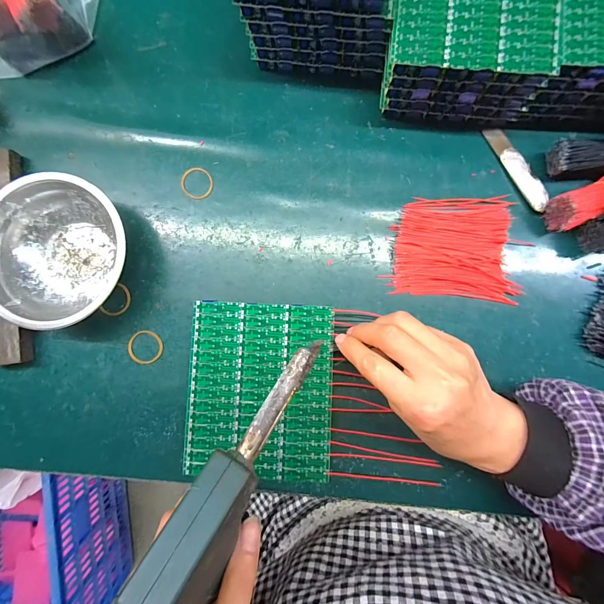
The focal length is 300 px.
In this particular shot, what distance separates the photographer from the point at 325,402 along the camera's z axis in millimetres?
269

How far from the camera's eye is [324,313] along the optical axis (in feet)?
0.890

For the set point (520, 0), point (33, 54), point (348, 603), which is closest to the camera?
point (348, 603)

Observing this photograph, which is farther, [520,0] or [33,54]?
[33,54]

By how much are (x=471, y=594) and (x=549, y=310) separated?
0.230m

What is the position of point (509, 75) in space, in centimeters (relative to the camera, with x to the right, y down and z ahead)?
(16.2, -17.7, 23.8)

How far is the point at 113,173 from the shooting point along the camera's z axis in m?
0.280

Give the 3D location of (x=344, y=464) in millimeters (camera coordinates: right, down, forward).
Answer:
(37, 145, 279)

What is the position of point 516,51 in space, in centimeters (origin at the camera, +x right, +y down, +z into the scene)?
(16.1, -19.0, 22.9)

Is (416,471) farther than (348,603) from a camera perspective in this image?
Yes

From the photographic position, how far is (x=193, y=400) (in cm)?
26.6

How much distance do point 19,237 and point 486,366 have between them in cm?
44.0

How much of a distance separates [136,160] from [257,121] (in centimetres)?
12.3

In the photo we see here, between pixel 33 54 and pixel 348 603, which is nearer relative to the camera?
pixel 348 603

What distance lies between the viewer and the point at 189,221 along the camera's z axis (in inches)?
11.09

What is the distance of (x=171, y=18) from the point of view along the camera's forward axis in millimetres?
281

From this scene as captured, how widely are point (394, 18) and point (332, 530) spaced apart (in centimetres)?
44.2

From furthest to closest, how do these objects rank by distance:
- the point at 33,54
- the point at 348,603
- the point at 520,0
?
the point at 33,54 > the point at 520,0 > the point at 348,603

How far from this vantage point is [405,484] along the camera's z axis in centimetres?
27.9

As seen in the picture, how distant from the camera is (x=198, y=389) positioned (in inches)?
10.48

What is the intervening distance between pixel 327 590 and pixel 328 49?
17.10 inches

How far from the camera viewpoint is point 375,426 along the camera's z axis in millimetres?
281

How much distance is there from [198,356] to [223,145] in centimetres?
20.3
